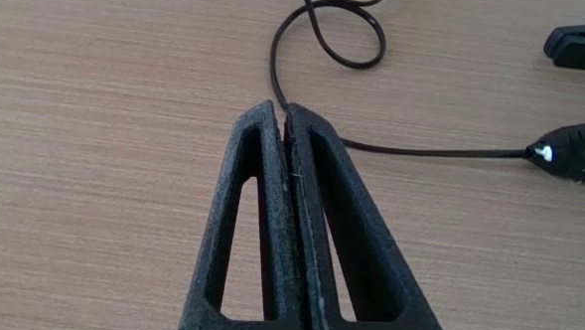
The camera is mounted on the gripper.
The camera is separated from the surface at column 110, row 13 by 39.6 centimetres.
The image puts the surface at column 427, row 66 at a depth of 40.4 centimetres.
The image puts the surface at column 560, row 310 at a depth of 31.3 centimetres.
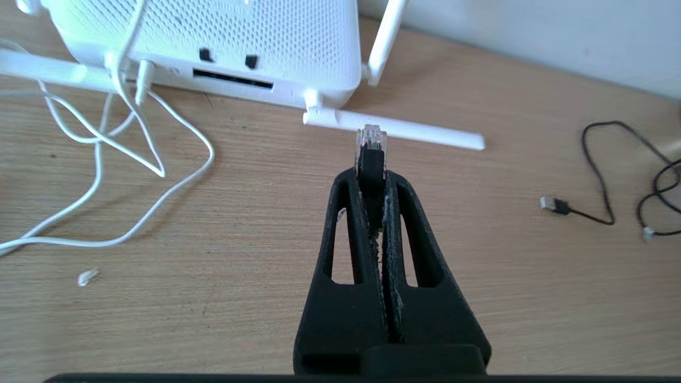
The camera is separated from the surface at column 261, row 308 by 22.3 centimetres.
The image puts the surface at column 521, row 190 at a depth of 33.4 centimetres.
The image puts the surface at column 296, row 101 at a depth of 26.6 centimetres.
